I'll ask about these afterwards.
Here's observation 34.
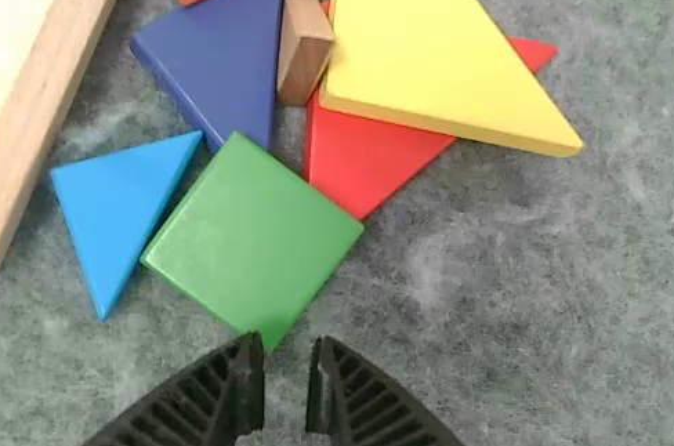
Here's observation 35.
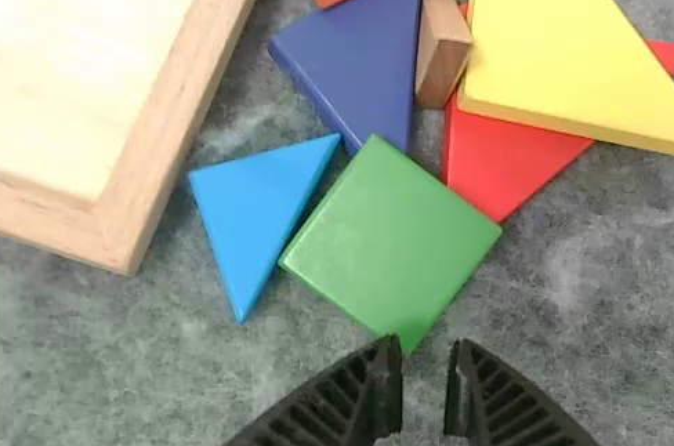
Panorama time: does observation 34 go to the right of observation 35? Yes
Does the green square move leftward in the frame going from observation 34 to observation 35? No
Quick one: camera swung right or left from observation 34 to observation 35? Left
